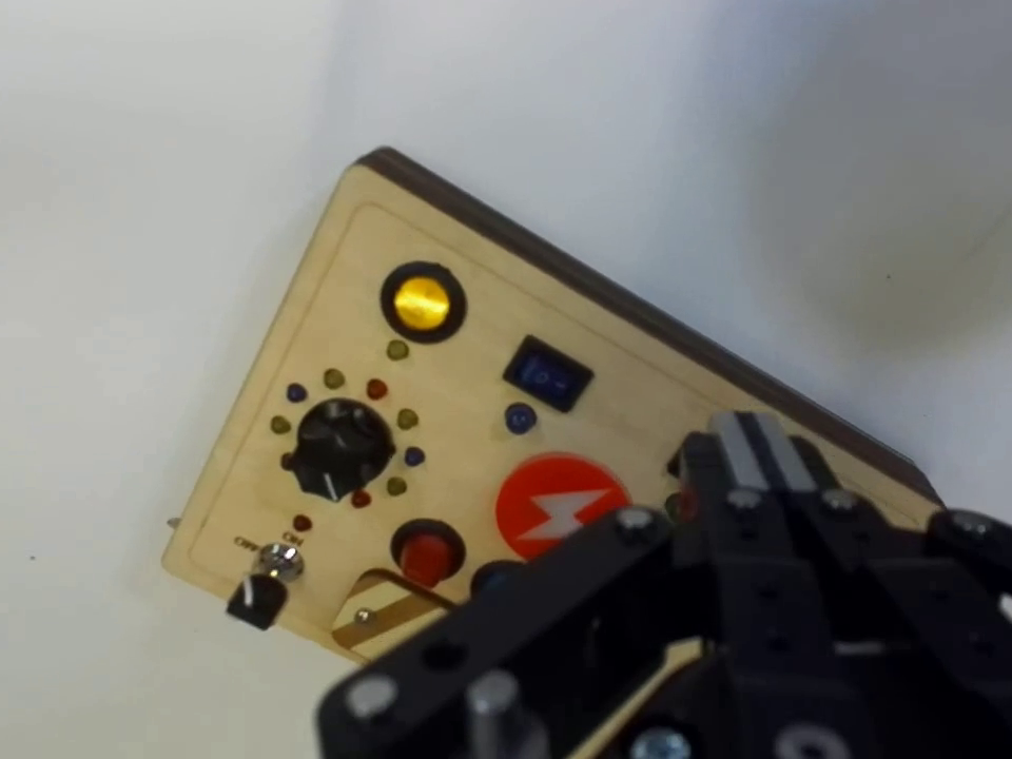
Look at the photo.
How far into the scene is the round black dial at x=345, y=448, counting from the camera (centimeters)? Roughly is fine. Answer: about 21 cm
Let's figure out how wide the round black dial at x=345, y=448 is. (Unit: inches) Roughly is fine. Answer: about 1 in
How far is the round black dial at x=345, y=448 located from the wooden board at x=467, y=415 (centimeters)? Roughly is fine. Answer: about 3 cm
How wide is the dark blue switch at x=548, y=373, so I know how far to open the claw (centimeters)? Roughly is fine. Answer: about 2 cm
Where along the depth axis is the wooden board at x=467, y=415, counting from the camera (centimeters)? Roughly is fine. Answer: about 21 cm
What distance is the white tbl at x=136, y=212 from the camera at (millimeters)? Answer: about 225 mm
